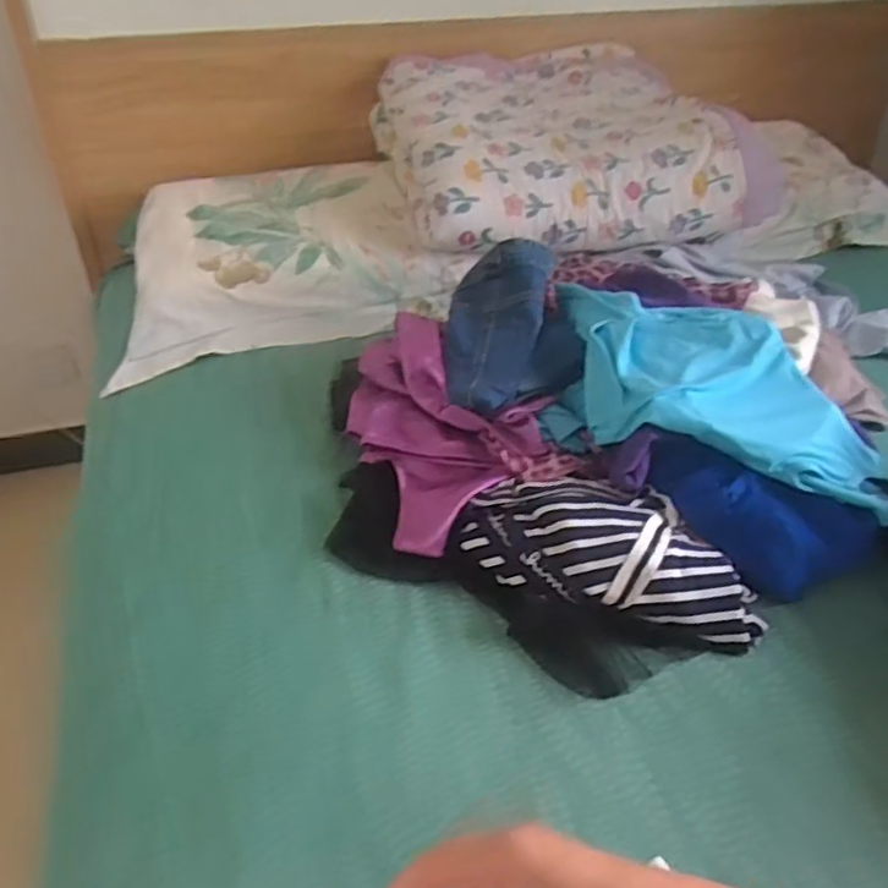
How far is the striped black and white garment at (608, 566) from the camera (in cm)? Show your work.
Opposite edges: (450, 533), (767, 627)
Physical size ≈ 30.2 cm
Size in pixels = √((767 − 450)² + (627 − 533)²) = 331 px
Focal length ≈ 760 px
Depth = focal length × physical size ÷ size in pixels = 760 × 30.2 ÷ 331 = 69.3 cm
